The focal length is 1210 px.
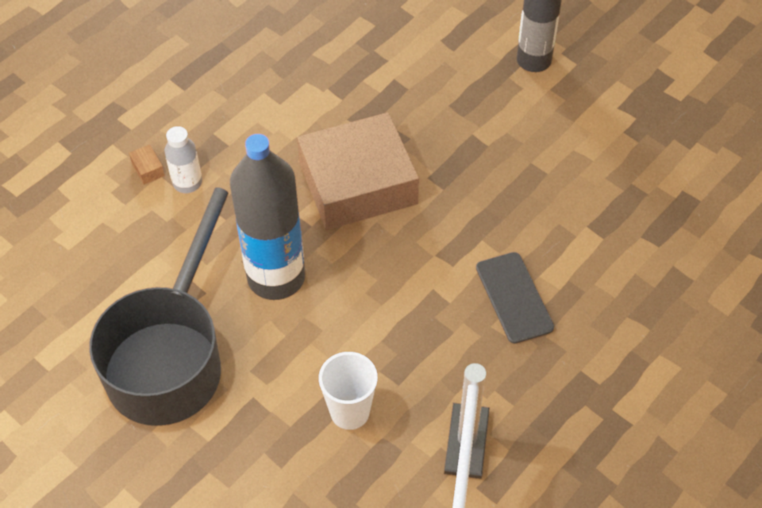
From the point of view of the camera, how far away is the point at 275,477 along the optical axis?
1624 mm

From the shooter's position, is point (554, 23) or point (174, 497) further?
point (554, 23)

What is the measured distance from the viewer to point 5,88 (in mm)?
2019

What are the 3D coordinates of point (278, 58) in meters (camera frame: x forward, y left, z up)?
(2.054, 0.175, 0.333)

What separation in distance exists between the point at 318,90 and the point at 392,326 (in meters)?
0.474

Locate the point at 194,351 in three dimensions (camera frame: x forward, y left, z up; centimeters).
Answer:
(173.0, 26.7, -13.9)

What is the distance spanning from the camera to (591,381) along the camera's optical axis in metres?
1.703

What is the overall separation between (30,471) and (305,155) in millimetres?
612

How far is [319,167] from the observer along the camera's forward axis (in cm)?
183.7

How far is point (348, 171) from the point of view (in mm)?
1831

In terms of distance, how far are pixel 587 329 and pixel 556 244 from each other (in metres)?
0.155

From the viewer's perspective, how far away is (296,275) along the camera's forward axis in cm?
175.6

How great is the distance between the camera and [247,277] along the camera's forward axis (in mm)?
1777

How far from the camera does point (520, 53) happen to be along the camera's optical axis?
2.019 meters

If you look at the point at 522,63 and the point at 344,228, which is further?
the point at 522,63

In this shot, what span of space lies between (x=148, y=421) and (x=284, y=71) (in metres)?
0.678

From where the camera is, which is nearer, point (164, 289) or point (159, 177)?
point (164, 289)
